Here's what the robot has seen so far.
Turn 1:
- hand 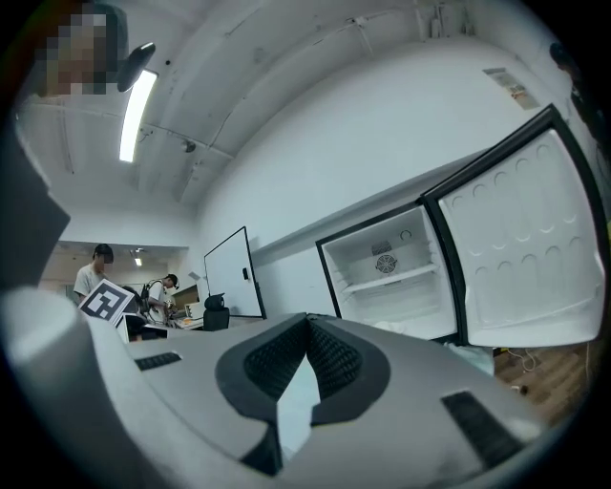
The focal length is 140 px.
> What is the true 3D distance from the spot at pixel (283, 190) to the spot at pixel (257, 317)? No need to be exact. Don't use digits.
one hundred twenty-one centimetres
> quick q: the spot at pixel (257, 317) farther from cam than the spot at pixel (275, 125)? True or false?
false
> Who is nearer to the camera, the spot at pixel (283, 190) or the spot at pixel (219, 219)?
the spot at pixel (283, 190)
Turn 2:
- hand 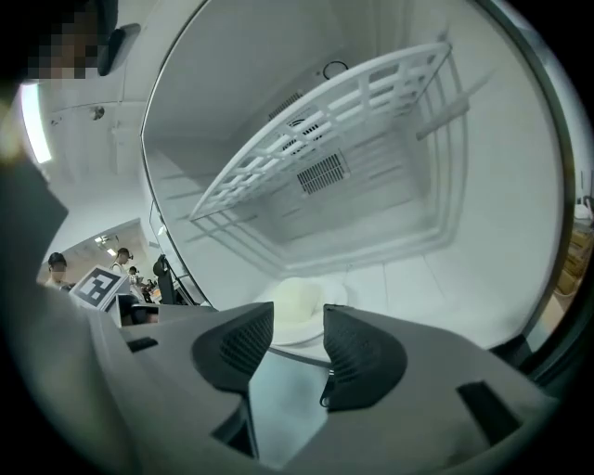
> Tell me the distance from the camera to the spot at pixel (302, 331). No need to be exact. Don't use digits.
fifteen centimetres
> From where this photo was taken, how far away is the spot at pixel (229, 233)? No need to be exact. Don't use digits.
twenty-six centimetres
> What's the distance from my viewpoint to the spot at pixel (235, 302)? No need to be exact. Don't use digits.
twenty-two centimetres
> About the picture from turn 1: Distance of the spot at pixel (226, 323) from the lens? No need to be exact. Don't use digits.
one hundred ten centimetres
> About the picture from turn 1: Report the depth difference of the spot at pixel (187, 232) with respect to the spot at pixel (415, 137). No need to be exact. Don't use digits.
one hundred eighty-one centimetres
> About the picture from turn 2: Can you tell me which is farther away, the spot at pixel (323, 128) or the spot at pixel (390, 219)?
the spot at pixel (390, 219)
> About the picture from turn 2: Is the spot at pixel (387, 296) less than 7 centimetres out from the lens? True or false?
false
